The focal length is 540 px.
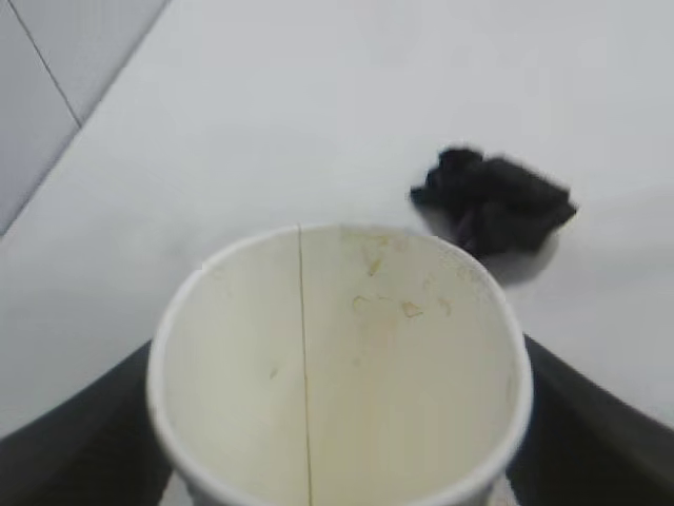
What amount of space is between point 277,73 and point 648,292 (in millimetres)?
317

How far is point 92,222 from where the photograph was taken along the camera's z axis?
37.3 cm

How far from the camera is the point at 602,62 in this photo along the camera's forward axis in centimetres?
46.8

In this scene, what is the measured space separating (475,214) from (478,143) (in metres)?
0.113

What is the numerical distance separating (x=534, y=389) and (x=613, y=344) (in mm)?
272

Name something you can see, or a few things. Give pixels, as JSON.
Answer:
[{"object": "cup", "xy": [337, 359]}]

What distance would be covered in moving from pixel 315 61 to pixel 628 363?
0.320 meters

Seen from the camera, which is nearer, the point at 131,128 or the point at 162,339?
the point at 162,339

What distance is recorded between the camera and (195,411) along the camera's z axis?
0.389ft

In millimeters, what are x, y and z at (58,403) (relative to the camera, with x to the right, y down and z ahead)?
(-160, 93, 308)

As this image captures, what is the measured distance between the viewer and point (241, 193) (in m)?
0.387

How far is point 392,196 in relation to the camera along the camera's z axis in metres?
0.386

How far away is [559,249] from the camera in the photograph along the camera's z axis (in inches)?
14.56

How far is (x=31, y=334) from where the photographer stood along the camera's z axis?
331 mm

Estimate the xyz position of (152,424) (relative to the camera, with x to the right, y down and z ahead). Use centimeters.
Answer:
(-3.3, 3.2, 9.5)

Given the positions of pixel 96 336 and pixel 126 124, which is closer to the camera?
pixel 96 336

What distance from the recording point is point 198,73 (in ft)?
1.466

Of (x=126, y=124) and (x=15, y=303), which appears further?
(x=126, y=124)
